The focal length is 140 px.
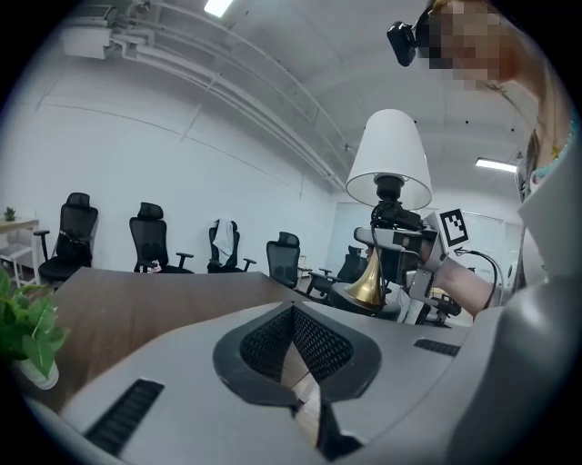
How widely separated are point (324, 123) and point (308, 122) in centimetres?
61.5

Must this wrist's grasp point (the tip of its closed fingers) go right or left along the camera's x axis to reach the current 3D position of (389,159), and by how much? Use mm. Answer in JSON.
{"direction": "right", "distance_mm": 134}

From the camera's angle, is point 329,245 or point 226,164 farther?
point 329,245

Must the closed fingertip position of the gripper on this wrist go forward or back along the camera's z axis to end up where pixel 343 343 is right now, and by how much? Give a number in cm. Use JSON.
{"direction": "back", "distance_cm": 4.6}

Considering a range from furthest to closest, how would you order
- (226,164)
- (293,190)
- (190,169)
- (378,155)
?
(293,190) > (226,164) > (190,169) > (378,155)

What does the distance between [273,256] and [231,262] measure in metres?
0.860

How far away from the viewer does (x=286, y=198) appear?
2.787 m

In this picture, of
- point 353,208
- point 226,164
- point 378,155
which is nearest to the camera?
point 378,155

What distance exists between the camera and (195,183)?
1579 millimetres

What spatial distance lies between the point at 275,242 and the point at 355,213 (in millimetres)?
2813

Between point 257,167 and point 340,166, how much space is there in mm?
2575

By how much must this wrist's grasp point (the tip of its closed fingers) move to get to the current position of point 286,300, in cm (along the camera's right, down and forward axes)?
(-3.2, 32.6, 63.9)

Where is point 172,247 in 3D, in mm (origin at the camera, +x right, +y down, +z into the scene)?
(-1541, 168, 1460)

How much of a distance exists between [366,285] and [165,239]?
2072 millimetres

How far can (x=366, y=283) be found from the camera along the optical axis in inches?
7.53

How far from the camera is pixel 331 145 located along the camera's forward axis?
2.727 metres

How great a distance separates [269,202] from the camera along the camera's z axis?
249.9cm

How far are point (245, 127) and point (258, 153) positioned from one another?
52.4cm

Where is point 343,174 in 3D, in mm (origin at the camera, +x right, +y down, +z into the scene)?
(1519, -1743, 3674)

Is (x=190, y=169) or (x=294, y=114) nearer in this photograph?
(x=190, y=169)

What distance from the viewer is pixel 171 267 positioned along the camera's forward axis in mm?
1350

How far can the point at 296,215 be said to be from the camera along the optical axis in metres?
3.028

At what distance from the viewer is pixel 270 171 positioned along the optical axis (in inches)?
95.57

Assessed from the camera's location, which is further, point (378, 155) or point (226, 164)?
point (226, 164)

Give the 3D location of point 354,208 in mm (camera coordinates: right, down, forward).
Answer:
(1722, -715, 3522)

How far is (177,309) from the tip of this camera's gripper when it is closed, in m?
0.584

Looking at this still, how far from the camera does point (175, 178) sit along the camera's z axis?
4.543 feet
